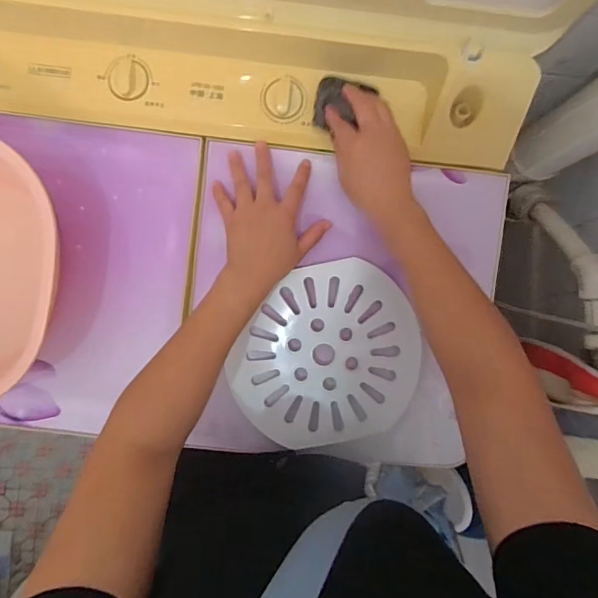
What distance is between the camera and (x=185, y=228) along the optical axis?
0.521 meters

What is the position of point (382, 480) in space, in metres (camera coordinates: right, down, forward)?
(0.094, 0.206, 0.498)

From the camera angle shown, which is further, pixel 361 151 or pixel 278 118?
pixel 278 118

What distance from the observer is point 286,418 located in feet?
1.712

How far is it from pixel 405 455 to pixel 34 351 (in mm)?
417

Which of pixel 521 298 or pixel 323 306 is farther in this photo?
pixel 521 298

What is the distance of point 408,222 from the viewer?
0.433 metres

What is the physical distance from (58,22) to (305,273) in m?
0.386

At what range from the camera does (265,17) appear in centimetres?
46.4

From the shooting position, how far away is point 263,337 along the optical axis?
20.48 inches

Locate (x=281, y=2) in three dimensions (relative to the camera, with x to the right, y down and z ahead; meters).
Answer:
(-0.018, -0.305, 0.453)

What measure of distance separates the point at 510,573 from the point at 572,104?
1.742 feet

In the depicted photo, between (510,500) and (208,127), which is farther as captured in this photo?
(208,127)

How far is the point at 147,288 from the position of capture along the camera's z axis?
20.68 inches

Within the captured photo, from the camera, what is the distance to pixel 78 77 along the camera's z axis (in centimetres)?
50.5

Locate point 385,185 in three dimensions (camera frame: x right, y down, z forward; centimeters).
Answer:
(8.8, -11.5, 44.8)

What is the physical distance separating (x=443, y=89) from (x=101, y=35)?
382 millimetres

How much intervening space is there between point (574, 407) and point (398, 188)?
0.337 m

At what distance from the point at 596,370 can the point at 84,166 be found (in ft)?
2.109

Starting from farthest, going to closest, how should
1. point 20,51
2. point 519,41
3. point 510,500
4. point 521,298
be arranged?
1. point 521,298
2. point 20,51
3. point 519,41
4. point 510,500

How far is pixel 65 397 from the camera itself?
1.745 ft

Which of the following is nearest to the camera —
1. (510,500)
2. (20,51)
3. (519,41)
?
(510,500)

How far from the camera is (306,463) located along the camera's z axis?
1.646 feet
